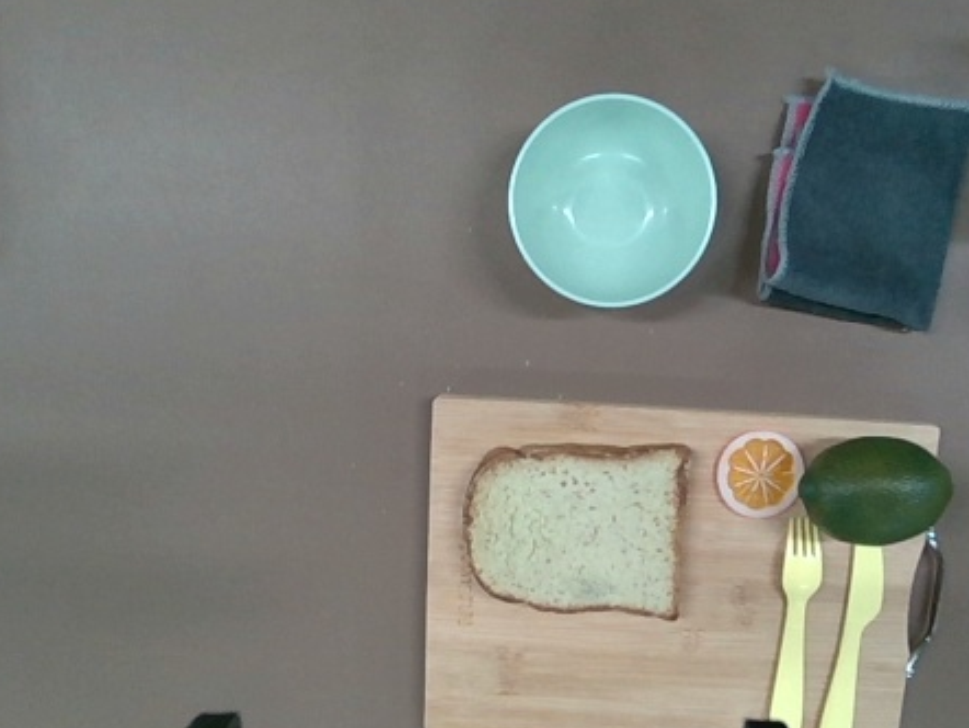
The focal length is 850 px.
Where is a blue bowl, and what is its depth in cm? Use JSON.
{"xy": [610, 198], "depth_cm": 52.6}
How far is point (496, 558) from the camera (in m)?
0.567
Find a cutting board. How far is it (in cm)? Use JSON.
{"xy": [518, 674], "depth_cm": 58.3}
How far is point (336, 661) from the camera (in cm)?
59.8
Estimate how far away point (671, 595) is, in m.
0.570
